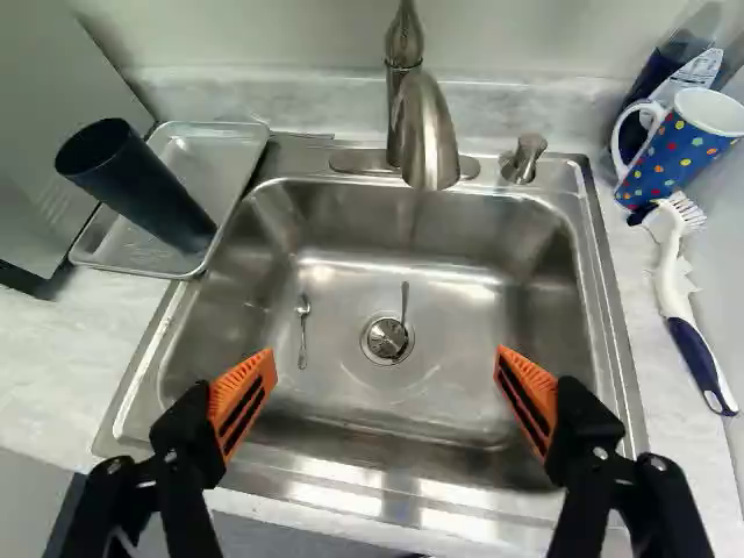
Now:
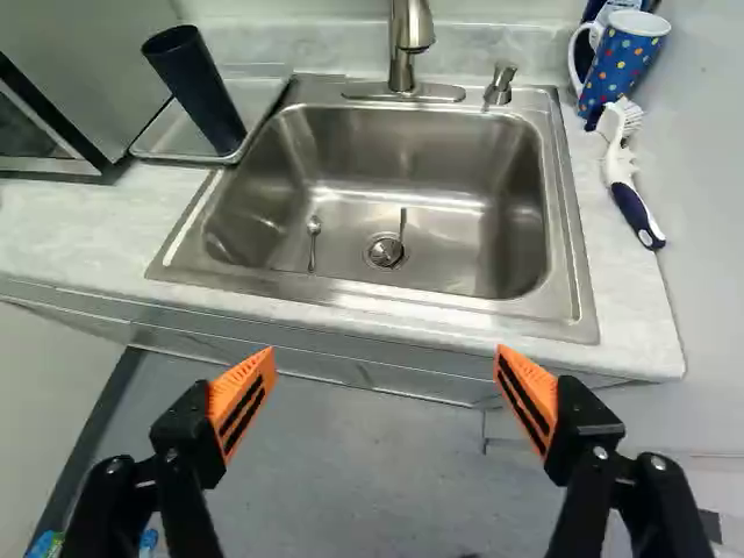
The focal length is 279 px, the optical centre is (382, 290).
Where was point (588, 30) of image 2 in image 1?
[640, 109]
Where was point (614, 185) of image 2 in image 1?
[673, 321]
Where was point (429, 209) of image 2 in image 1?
[436, 285]
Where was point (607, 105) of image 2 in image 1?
[660, 202]
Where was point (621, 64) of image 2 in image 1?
[686, 161]
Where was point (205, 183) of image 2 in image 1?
[163, 301]
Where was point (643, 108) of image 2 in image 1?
[706, 210]
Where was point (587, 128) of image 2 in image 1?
[631, 222]
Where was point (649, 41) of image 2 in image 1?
[727, 141]
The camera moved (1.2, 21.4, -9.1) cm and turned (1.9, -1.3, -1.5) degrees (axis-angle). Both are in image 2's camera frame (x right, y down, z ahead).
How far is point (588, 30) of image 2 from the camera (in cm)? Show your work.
Same point in image 1: (640, 109)
Lens distortion: too large to triangulate
Depth by eye ≈ 44.4 cm
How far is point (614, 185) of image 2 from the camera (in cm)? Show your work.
Same point in image 1: (673, 321)
Lens distortion: too large to triangulate
Depth by eye ≈ 41.1 cm
